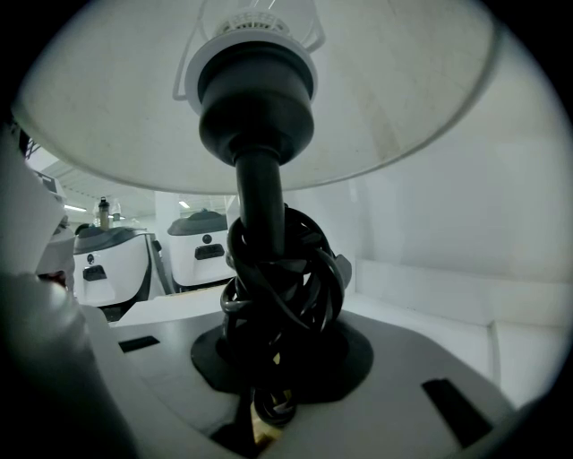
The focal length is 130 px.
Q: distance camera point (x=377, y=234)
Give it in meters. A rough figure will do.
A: 0.25m
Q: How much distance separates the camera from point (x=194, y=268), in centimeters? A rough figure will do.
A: 66cm
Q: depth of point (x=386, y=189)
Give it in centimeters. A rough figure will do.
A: 22cm
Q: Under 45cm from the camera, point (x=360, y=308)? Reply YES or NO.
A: YES
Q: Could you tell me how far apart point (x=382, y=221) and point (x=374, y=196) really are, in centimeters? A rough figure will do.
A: 5cm
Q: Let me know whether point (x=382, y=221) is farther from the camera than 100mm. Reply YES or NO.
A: YES
